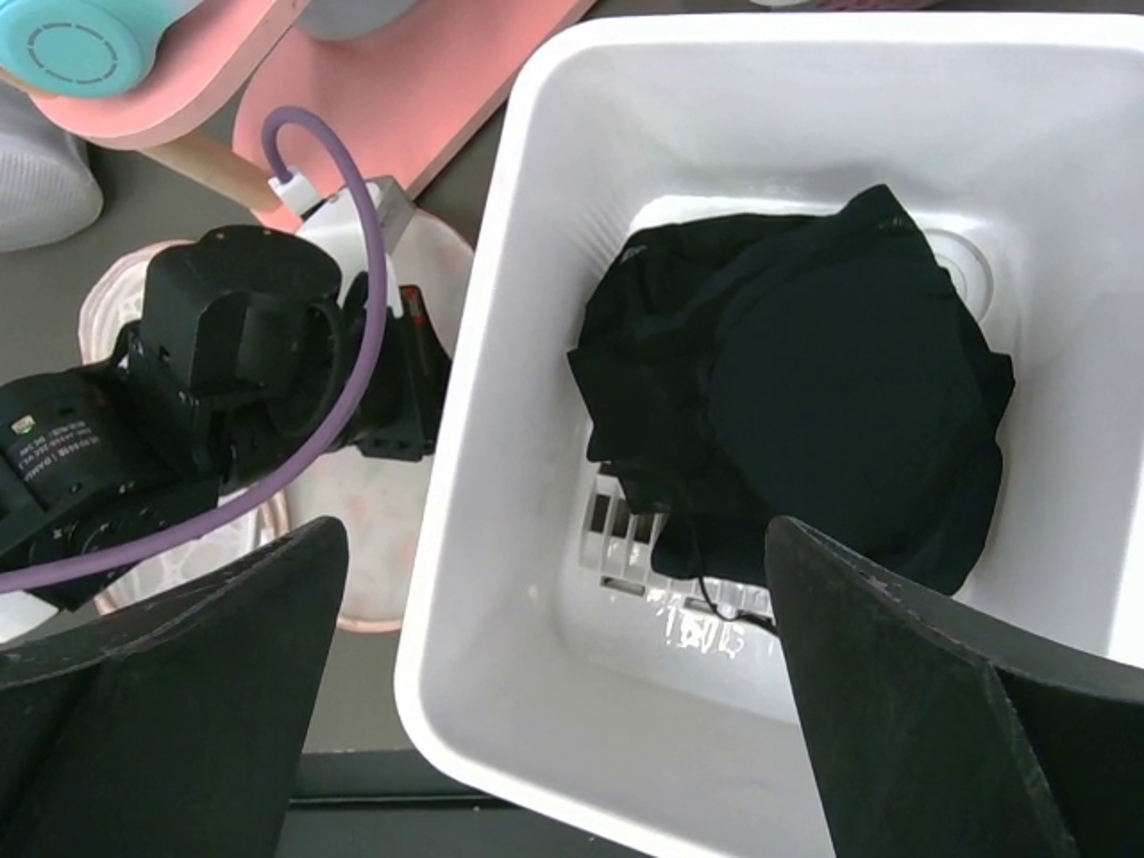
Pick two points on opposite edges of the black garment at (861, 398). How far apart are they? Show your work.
Physical size ~ 22.5 cm
Edge pixels: (589, 450), (1010, 371)
Apparent size = sqrt((1010 - 589)**2 + (450 - 371)**2) = 428 px
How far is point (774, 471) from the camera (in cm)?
31.8
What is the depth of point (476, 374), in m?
0.32
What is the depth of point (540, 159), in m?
0.34
